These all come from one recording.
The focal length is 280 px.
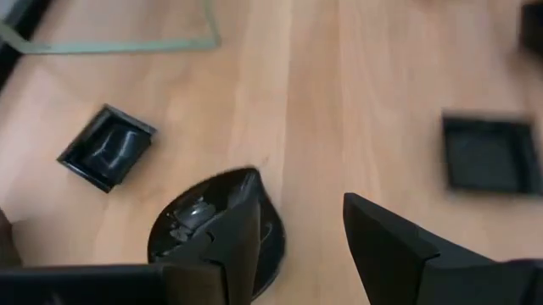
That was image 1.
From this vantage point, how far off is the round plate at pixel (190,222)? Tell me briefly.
It's roughly 179 millimetres from the lens.
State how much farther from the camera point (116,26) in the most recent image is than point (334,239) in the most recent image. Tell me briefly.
About 114 millimetres further away.
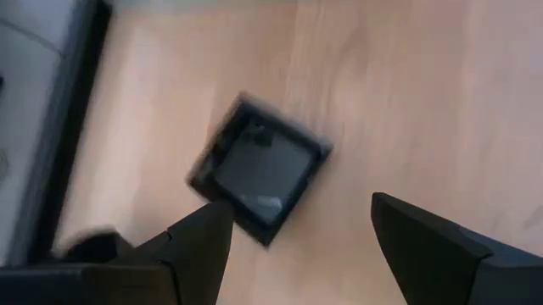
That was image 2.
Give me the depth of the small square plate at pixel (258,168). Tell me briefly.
The camera is 152 millimetres from the small square plate at pixel (258,168).
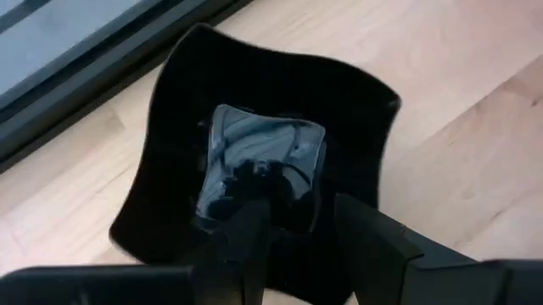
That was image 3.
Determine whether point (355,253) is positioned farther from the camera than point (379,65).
No
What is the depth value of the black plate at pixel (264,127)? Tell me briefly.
Roughly 125 millimetres from the viewpoint.
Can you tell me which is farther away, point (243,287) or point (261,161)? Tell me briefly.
My answer is point (261,161).
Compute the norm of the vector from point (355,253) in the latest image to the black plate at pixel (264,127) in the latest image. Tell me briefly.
About 66 millimetres.
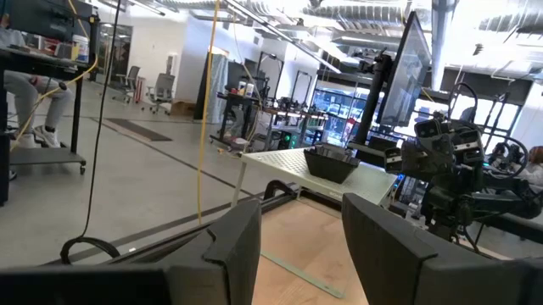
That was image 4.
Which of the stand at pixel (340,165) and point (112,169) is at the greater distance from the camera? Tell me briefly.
Point (112,169) sits farther back.
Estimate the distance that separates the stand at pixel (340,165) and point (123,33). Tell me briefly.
Roughly 6604 millimetres in a straight line.
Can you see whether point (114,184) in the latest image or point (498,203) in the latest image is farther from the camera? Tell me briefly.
That's point (114,184) in the latest image.
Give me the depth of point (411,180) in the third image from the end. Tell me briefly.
135 millimetres or so.
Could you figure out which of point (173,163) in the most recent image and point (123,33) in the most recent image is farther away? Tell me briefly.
Point (123,33) in the most recent image is deeper.
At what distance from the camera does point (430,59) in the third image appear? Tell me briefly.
I'd say 135 millimetres.
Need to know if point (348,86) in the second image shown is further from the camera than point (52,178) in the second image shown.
No
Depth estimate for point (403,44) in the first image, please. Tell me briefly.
Estimated at 257 millimetres.
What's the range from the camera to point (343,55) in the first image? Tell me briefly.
Its depth is about 259 millimetres.
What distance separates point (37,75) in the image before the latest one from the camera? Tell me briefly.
Close to 127 millimetres.
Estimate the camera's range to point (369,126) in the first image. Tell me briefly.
Point (369,126) in the first image sits about 226 millimetres away.
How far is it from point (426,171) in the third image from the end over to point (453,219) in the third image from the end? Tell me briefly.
roughly 25 millimetres
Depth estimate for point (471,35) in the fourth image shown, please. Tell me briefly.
Depth: 3732 millimetres.
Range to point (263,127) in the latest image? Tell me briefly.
Its depth is about 5303 millimetres.
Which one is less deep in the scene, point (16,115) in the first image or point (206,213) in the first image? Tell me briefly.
That would be point (206,213) in the first image.
